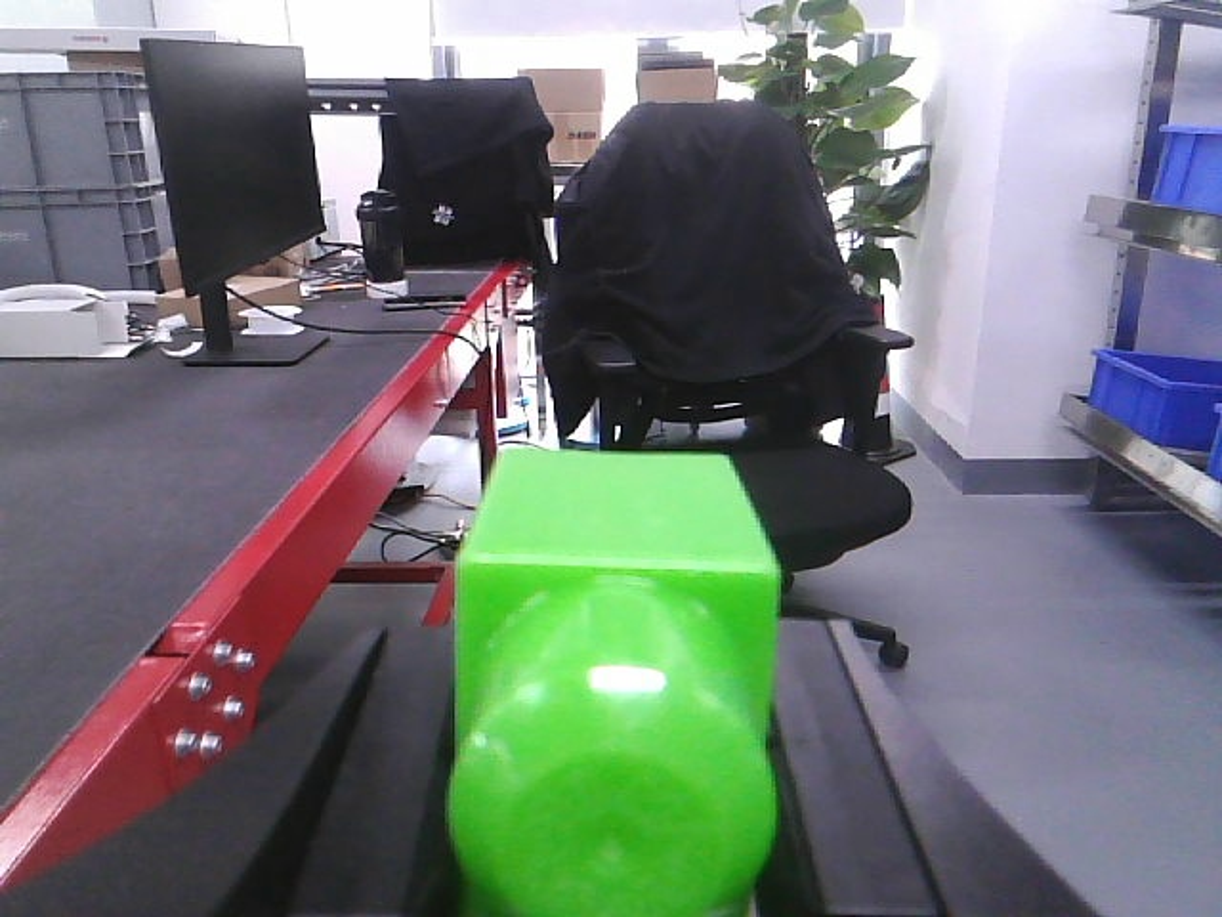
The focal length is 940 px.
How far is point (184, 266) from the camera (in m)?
1.259
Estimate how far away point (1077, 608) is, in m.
2.147
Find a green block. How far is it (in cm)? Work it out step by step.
Position in the image: (615, 547)
Edges: (453, 681), (774, 687)
Span in pixels = sqrt((774 - 453)^2 + (687 - 681)^2) = 321 px
Actual span: about 3.0 cm
Distance = focal length * actual span / span in pixels = 940 * 3.0 / 321 = 8.8 cm
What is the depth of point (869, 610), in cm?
216.6
